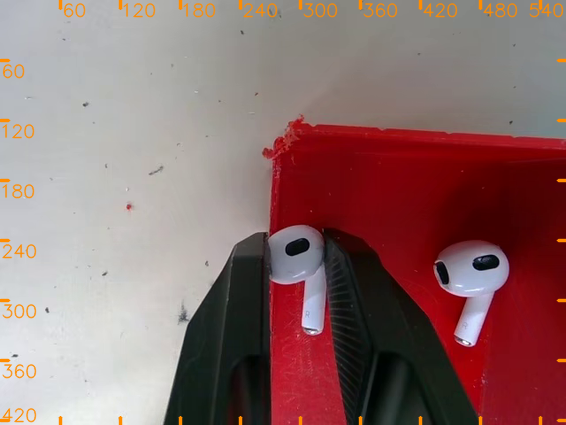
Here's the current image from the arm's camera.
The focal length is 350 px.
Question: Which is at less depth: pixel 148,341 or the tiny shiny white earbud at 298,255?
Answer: the tiny shiny white earbud at 298,255

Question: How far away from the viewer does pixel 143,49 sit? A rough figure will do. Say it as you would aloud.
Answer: ten centimetres

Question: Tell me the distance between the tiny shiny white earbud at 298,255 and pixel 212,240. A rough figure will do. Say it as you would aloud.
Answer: three centimetres

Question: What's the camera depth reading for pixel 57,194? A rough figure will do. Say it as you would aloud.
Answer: eleven centimetres

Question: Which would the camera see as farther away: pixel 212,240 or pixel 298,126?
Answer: pixel 212,240

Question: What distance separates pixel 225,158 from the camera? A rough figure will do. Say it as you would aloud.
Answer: eleven centimetres

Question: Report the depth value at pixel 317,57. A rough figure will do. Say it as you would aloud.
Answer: ten centimetres

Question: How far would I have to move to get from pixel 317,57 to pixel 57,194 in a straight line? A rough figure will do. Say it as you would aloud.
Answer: nine centimetres

